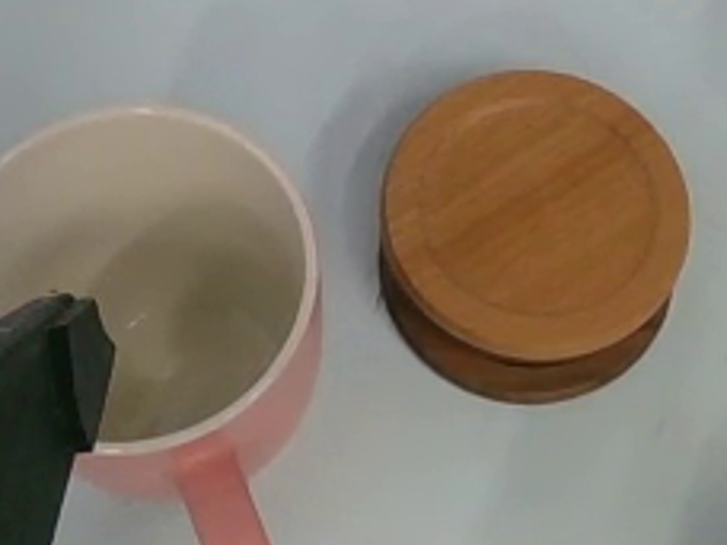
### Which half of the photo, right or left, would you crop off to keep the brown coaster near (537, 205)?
left

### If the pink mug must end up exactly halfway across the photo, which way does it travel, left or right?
right

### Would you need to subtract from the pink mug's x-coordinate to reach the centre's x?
no

